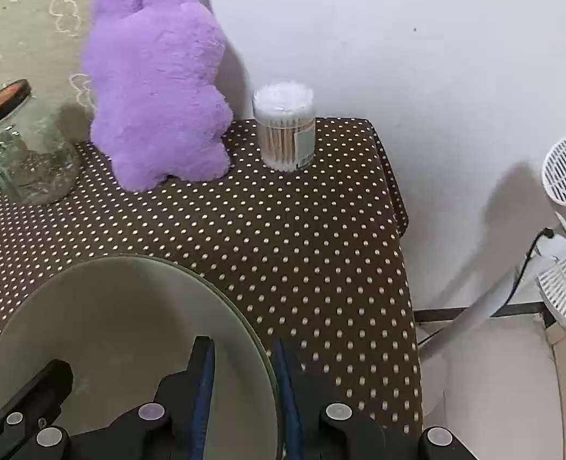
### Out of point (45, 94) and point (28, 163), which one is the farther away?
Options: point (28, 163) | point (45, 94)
point (45, 94)

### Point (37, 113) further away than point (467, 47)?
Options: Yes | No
No

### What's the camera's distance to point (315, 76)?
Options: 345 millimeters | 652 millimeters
345 millimeters

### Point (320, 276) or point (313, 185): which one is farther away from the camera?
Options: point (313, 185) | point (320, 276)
point (313, 185)

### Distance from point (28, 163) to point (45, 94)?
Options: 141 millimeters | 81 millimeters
141 millimeters

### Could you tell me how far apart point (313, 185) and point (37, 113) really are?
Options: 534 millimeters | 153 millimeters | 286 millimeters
286 millimeters

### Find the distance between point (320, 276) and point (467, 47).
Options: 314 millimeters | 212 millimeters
314 millimeters

